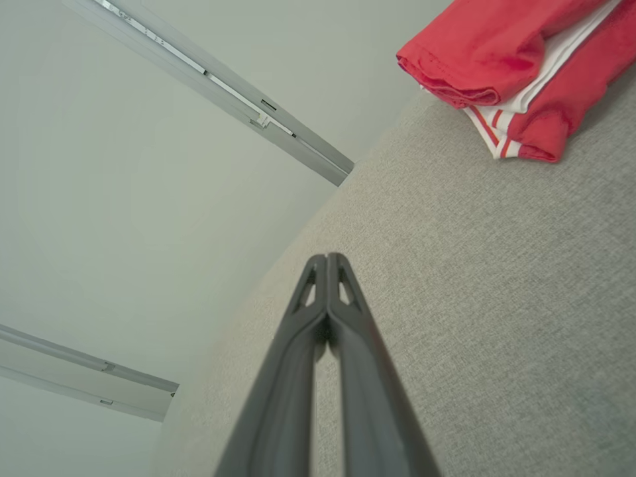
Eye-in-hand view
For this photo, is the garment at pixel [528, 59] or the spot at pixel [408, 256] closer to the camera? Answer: the garment at pixel [528, 59]
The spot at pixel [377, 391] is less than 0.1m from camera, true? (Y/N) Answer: Y
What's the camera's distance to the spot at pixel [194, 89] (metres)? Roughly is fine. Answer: 0.67m
